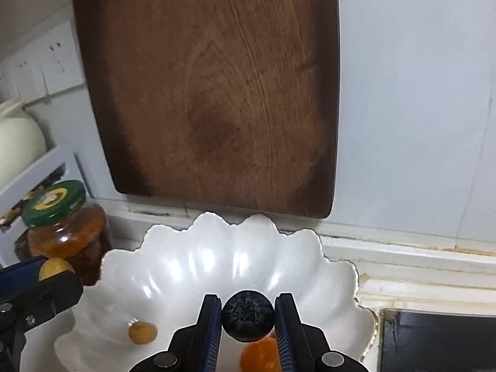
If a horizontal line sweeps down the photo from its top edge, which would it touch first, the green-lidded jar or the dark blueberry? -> The green-lidded jar.
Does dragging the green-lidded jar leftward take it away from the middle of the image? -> Yes.
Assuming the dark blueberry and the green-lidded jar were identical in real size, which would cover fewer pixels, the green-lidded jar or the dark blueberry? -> The green-lidded jar.
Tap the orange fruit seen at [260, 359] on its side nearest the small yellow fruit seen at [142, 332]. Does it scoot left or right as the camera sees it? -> Right.
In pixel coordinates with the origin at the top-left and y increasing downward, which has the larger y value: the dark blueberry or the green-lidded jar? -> The dark blueberry.
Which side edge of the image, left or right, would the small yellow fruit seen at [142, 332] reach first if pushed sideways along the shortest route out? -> Left.
